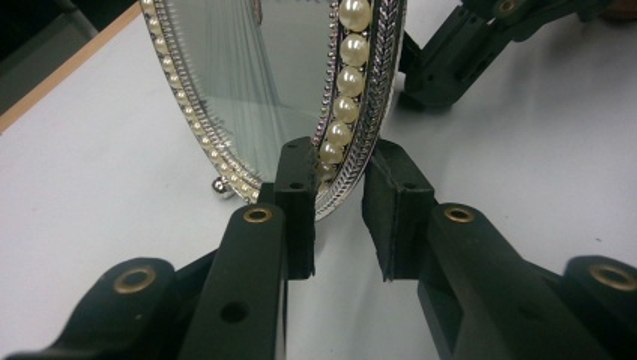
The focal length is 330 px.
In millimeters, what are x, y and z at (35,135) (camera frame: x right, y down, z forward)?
(-240, -38, 274)

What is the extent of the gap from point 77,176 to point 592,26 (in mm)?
332

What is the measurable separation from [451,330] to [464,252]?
1.7cm

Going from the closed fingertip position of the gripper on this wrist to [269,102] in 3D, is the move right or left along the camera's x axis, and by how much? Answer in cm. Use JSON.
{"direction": "left", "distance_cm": 2.3}

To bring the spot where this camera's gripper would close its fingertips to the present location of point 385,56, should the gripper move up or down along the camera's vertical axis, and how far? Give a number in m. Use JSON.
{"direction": "up", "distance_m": 0.027}

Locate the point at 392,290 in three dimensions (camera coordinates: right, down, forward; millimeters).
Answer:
(29, 43, 126)

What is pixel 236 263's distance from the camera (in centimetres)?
6.1

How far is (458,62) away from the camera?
0.142 metres

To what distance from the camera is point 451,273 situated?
0.063m

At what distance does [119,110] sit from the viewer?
0.856 ft

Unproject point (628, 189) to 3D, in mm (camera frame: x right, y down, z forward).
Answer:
(119, 4, 124)

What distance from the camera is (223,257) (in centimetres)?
6.2

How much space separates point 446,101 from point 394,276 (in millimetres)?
105

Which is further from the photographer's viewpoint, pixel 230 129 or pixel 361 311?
pixel 230 129

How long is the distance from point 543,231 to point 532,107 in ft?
0.224

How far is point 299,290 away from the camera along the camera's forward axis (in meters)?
0.136

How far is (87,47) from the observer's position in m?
0.418

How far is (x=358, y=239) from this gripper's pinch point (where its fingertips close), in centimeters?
4.8

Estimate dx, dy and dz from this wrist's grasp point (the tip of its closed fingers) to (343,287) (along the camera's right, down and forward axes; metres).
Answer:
(0.005, 0.048, 0.025)

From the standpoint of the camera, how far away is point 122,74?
29.9 centimetres

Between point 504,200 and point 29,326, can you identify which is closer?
point 504,200

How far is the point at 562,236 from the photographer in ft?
0.397

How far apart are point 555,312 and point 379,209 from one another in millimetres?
47

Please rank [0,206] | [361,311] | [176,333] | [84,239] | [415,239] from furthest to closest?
1. [0,206]
2. [84,239]
3. [361,311]
4. [415,239]
5. [176,333]

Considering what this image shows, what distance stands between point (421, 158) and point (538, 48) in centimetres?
9.8

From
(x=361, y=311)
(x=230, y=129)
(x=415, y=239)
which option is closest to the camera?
(x=415, y=239)
